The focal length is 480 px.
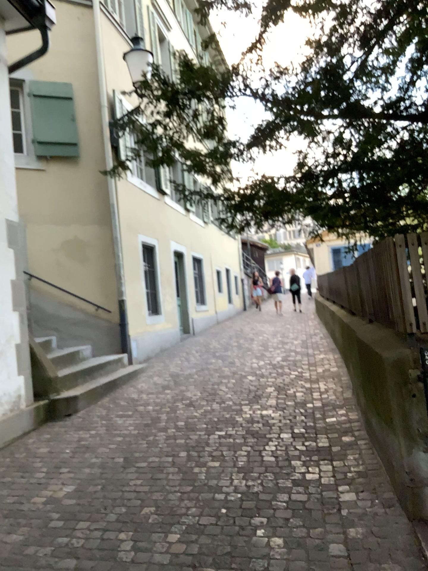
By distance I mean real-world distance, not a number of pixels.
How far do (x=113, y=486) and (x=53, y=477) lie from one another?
1.75ft

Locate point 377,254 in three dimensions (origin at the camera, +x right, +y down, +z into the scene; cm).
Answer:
(102, -16, 298)

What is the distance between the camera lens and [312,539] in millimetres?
2539

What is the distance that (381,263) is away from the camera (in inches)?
118

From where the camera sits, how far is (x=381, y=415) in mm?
2883

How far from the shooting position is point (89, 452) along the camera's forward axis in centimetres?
398

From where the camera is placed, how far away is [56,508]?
3.09 metres

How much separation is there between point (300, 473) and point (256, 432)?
0.90 m

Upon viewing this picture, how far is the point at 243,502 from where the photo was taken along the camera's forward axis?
300 cm

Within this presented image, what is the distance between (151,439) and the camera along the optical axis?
4199 millimetres

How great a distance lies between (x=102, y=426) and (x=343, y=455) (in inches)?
90.9

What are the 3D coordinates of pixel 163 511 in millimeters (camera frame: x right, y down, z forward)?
(-311, 1431, 2955)

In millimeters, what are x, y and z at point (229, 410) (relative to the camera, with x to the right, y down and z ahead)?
(170, 1346, 4906)

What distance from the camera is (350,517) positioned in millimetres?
2695

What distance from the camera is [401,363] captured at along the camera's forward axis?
2680 mm
